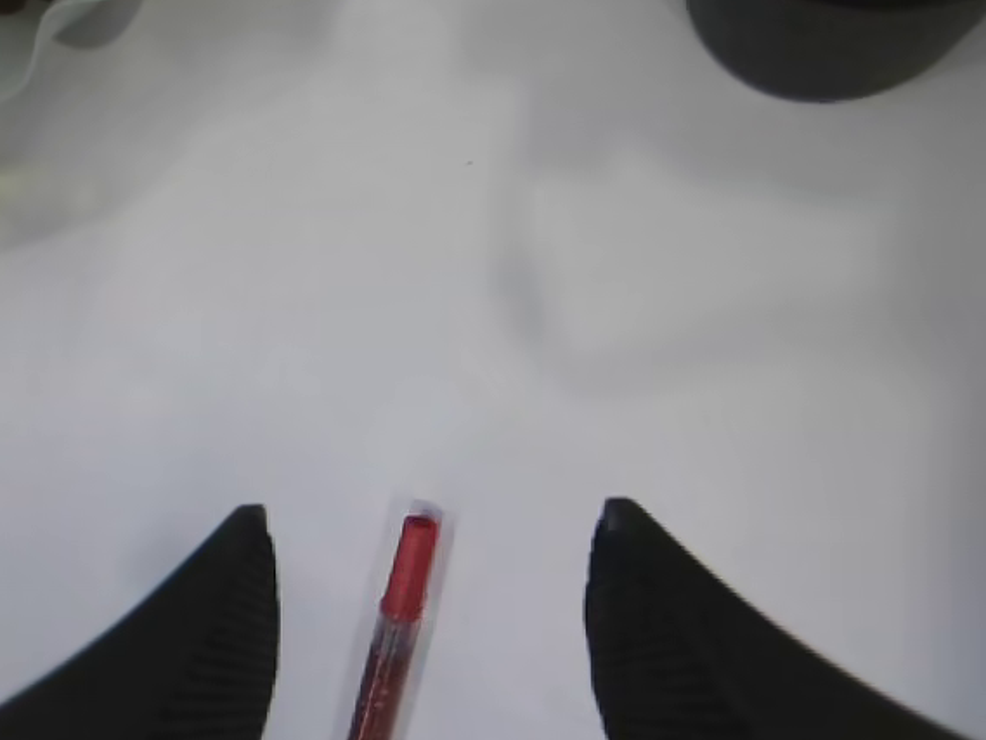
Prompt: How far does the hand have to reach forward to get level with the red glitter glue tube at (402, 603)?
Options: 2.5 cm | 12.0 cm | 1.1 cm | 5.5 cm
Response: 12.0 cm

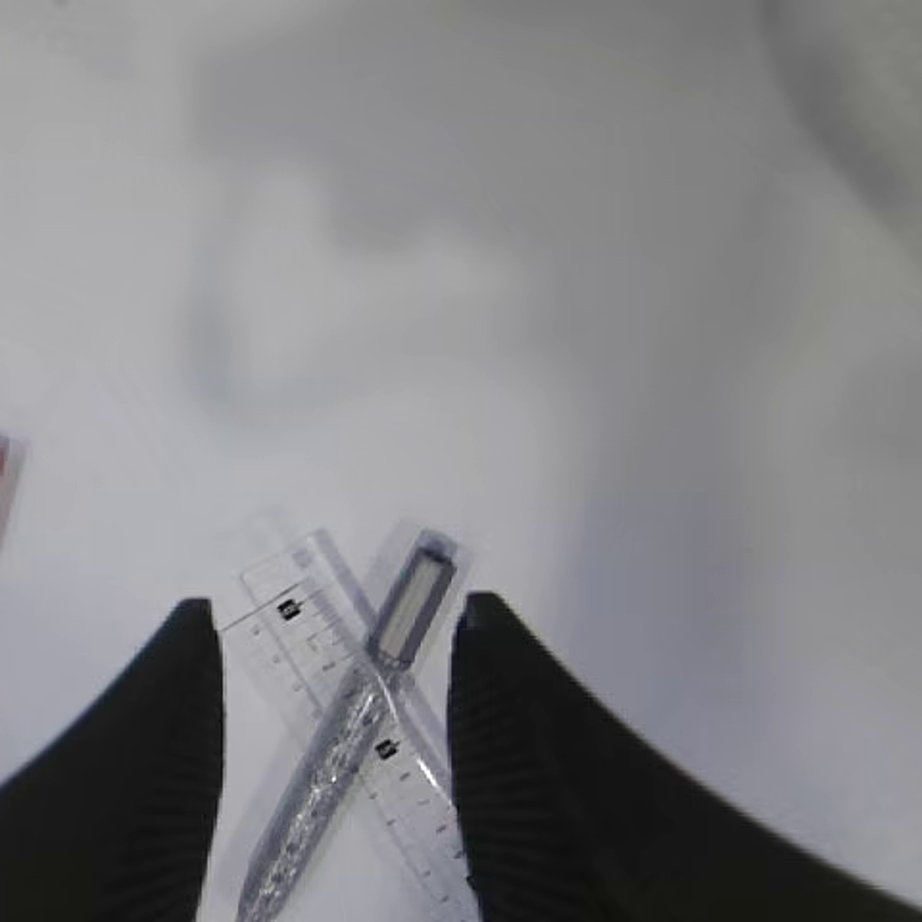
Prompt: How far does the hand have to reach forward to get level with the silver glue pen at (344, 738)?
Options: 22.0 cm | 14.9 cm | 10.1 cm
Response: 10.1 cm

